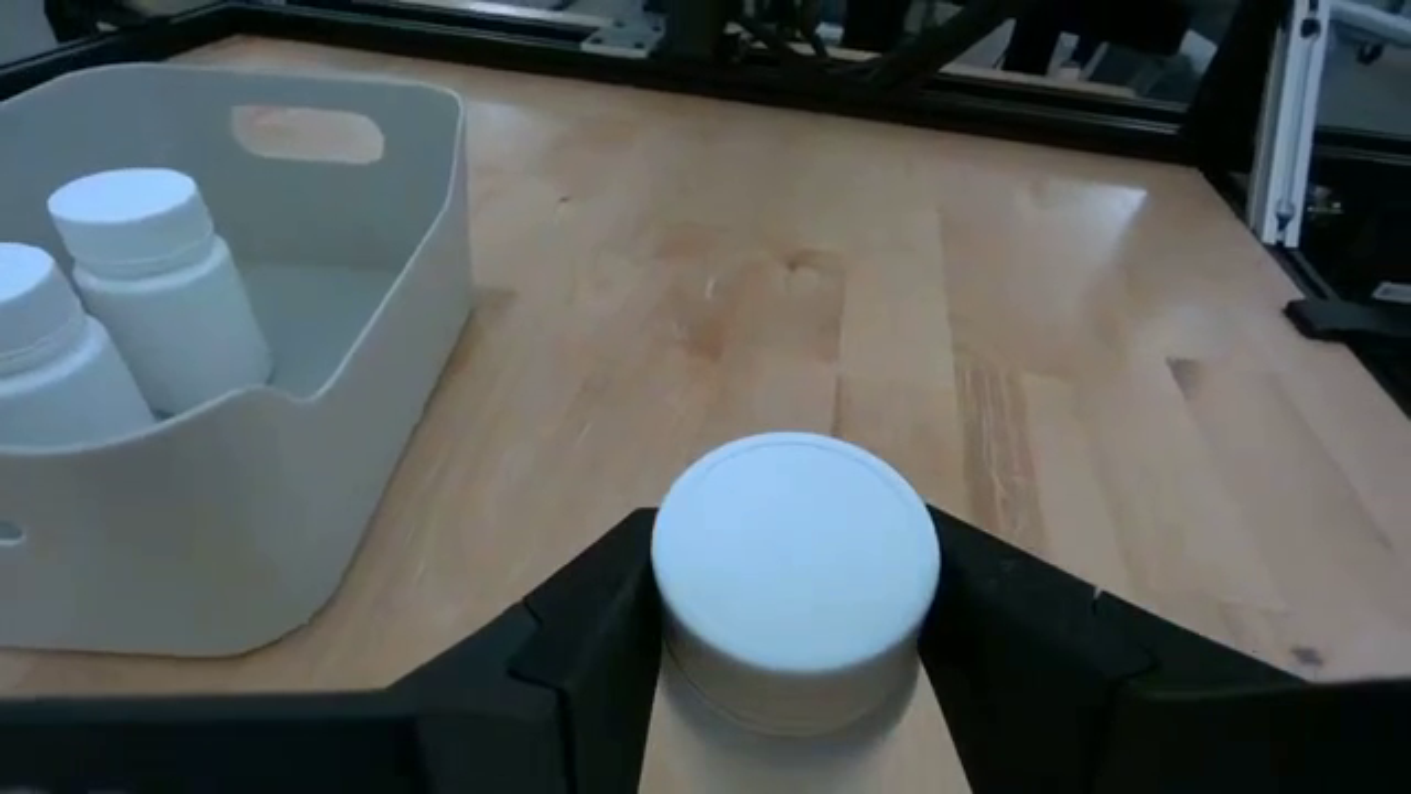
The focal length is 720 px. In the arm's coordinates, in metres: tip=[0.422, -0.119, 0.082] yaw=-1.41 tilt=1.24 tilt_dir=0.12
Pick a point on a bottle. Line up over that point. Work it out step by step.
Bottle: pixel (159, 283)
Spot straight below the gripper: (777, 529)
Gap right in the image ≈ -0.164 m
Gap up in the image ≈ 0.106 m
Image right, in the arm's axes = (cos(yaw), sin(yaw)) = (cos(-1.41), sin(-1.41)) = (0.160, -0.987)
Image up, in the arm's axes = (-sin(yaw), cos(yaw)) = (0.987, 0.160)
Move = gap right × image right + gap up × image up = -0.164 × (0.160, -0.987) + 0.106 × (0.987, 0.160) = (0.078, 0.179) m
New position = tip + move = (0.422, -0.119) + (0.078, 0.179) = (0.500, 0.060) m
Length of the move = √(0.078² + 0.179²) = 0.195 m
Lined up before moving (within 0.02 m)? 0.195 ≥ 0.02, so no
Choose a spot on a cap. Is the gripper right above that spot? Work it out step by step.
Cap: pixel (128, 212)
Spot straight below the gripper: (777, 529)
Gap right in the image ≈ -0.169 m
Gap up in the image ≈ 0.112 m
Image right, in the arm's axes = (cos(yaw), sin(yaw)) = (cos(-1.41), sin(-1.41)) = (0.160, -0.987)
Image up, in the arm's axes = (-sin(yaw), cos(yaw)) = (0.987, 0.160)
Move = gap right × image right + gap up × image up = -0.169 × (0.160, -0.987) + 0.112 × (0.987, 0.160) = (0.084, 0.185) m
New position = tip + move = (0.422, -0.119) + (0.084, 0.185) = (0.506, 0.066) m
Length of the move = √(0.084² + 0.185²) = 0.203 m
Lined up (within 0.02 m)? 0.203 ≥ 0.02, so no
